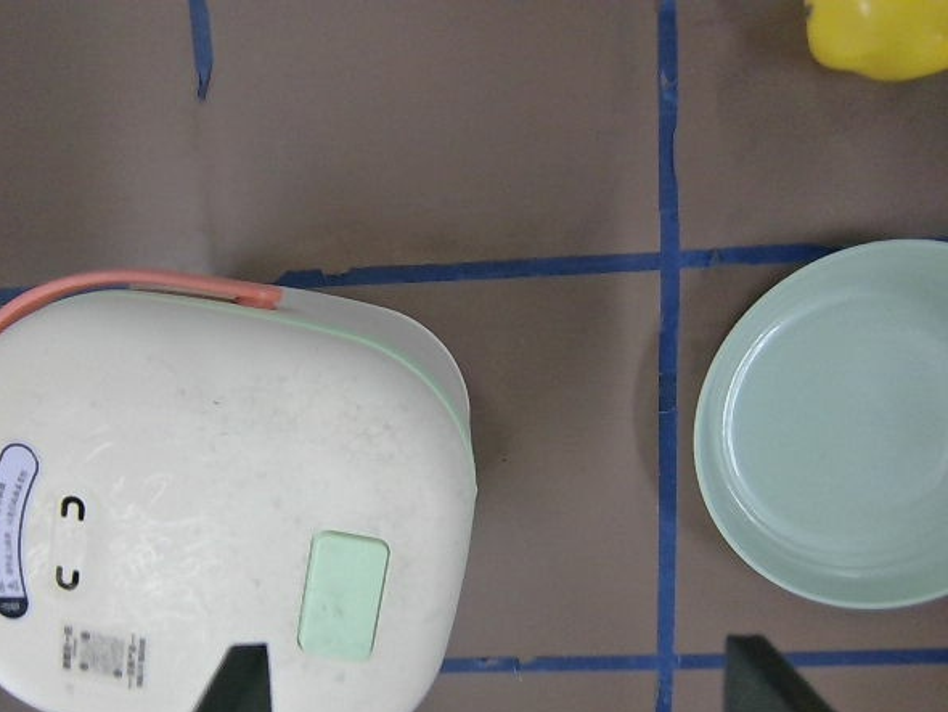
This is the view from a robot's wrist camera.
Check: the green button lies to the left of the end effector?
yes
How far ahead, along the approach direction, is the green button from the gripper fingers? Give it in cm. Roughly is fine.
9 cm
